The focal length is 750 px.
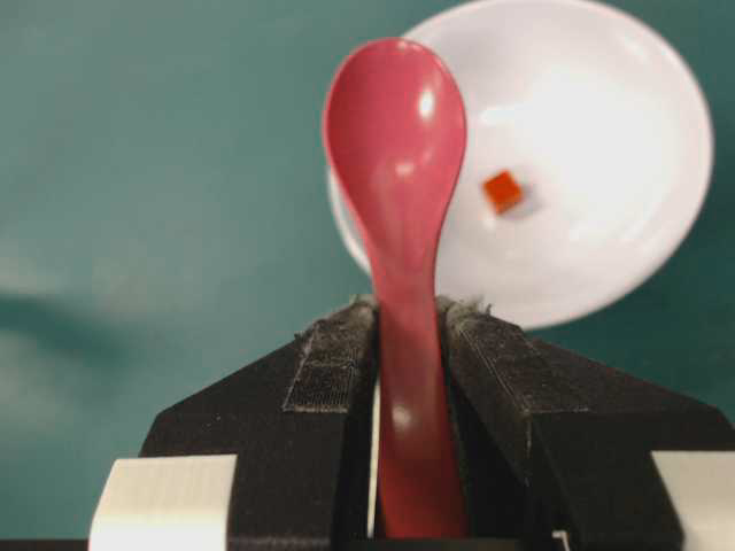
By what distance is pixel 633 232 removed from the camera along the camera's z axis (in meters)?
0.312

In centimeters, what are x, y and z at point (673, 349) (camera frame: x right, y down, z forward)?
(13.6, 2.8, 32.6)

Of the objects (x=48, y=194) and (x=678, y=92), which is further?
(x=48, y=194)

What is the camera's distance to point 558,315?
0.278 metres

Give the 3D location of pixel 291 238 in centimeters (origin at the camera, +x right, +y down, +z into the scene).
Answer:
(-3.7, -2.5, 38.9)

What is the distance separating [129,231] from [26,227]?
0.220 feet

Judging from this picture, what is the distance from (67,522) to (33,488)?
27 mm

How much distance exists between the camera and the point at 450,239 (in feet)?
1.152

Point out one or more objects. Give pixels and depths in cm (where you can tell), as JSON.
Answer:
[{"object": "white bowl", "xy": [609, 254], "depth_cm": 31.6}, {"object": "tiny red block", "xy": [502, 191], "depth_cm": 34.5}, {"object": "pink spoon", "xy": [399, 172]}]

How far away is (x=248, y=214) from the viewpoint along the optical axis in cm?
40.0

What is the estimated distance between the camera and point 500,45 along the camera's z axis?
13.55 inches

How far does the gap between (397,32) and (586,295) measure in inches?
8.09

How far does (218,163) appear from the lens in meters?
0.415

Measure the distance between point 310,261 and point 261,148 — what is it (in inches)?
2.98

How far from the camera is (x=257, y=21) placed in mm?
443

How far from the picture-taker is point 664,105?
1.029 ft

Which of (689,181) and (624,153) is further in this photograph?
(624,153)

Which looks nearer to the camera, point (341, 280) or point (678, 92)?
point (678, 92)
